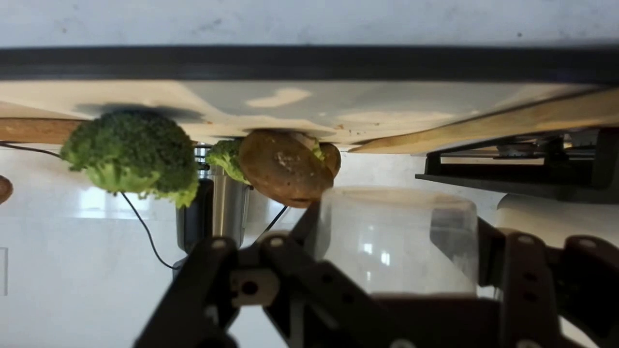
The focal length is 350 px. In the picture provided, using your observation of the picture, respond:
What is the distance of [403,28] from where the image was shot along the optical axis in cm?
10.0

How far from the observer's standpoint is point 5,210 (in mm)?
841

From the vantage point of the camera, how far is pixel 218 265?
0.342 ft

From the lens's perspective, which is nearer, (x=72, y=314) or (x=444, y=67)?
(x=444, y=67)

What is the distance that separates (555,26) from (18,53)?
149 millimetres

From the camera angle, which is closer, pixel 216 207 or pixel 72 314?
pixel 216 207

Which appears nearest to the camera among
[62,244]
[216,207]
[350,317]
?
[350,317]

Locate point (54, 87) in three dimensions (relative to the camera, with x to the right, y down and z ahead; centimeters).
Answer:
(-8.0, -2.7, 11.0)

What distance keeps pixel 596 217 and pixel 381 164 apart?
51.0 cm

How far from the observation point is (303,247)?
0.395 feet

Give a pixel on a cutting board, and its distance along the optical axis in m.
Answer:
[411,104], 0.130 m

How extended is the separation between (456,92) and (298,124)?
8.9 cm

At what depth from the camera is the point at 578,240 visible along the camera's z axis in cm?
11.7

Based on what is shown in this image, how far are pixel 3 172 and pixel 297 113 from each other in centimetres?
99.6

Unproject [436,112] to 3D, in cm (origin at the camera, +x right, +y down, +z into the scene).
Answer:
(5.2, -2.6, 14.8)

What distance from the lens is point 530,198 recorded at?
0.922ft

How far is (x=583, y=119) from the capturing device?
0.370 ft

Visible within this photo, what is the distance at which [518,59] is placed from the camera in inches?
3.81

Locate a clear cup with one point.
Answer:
(401, 261)
